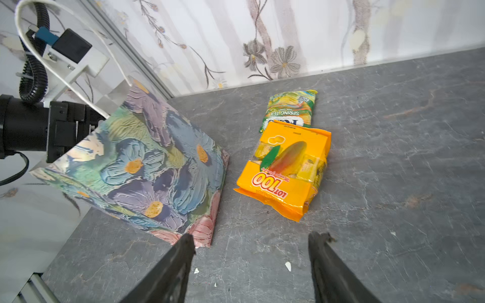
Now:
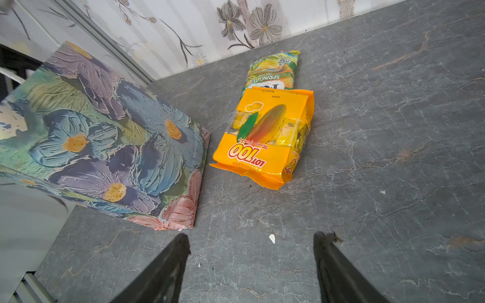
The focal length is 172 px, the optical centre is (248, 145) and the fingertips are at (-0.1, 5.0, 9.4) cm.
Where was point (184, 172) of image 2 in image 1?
[208, 193]
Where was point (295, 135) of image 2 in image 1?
[315, 171]
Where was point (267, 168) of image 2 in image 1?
[289, 199]
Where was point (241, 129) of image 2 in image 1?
[264, 159]
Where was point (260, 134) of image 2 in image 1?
[282, 166]
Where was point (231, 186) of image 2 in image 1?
[249, 210]
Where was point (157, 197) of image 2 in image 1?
[185, 215]
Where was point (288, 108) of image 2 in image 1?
[308, 146]
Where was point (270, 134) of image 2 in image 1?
[291, 168]
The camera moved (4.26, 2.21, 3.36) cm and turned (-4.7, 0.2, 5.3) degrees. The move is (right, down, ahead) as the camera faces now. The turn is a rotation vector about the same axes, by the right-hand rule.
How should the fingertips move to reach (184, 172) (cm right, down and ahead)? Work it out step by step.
Same point in image 1: (208, 193)
Lens distortion: small
Corrected for the turn = (208, 193) rotated by (4.7, -0.2, -5.3) degrees = (212, 182)
Parallax in x = 212 - 184 = 28 px
Pixels from centre = 212 - 248 = -36 px
Depth = (focal length * move right - pixels from centre * move ahead) / parallax = (172 * 4.26 - (-36) * 3.36) / 28 = (732.72 - (-120.96)) / 28 = 853.68 / 28 = 30.5 cm
Right of the camera: about -11.5 cm
Down from the camera: about 4.5 cm
From the fingertips = (right, down, depth) - fingertips = (-11.5, 4.5, 30.5) - (-0.1, 5.0, 9.4) = (-11.4, -0.5, 21.1) cm
If I closed now, would that point be between the fingertips? no
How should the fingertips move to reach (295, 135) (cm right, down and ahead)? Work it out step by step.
Same point in image 1: (315, 171)
Lens distortion: small
Corrected for the turn = (315, 171) rotated by (4.7, -0.2, -5.3) degrees = (315, 151)
Parallax in x = 315 - 295 = 20 px
Pixels from centre = 315 - 248 = 67 px
Depth = (focal length * move right - pixels from centre * move ahead) / parallax = (172 * 4.26 - 67 * 3.36) / 20 = (732.72 - 225.12) / 20 = 507.6 / 20 = 25.4 cm
Right of the camera = (x - centre x) * depth / focal length = (295 - 248) * 25.4 / 172 = 6.9 cm
Down from the camera = (y - centre y) * depth / focal length = (135 - 145) * 25.4 / 172 = -1.5 cm
From the fingertips = (right, down, depth) - fingertips = (6.9, -1.5, 25.4) - (-0.1, 5.0, 9.4) = (7.0, -6.5, 16.0) cm
If I closed now, would that point be between the fingertips? no
